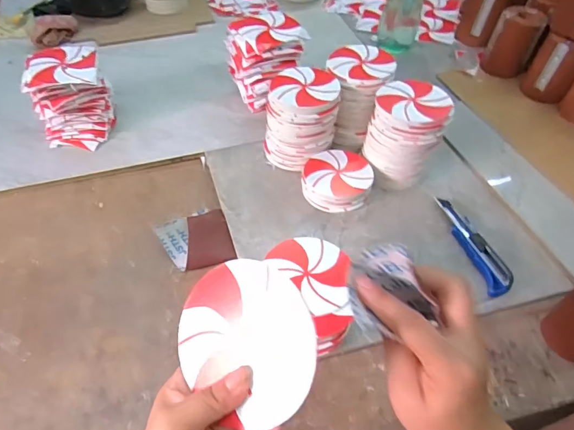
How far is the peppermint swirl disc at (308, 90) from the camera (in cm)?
59.3
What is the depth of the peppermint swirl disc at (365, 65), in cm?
62.9
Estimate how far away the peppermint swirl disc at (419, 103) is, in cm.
56.7
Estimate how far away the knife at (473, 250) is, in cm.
55.7
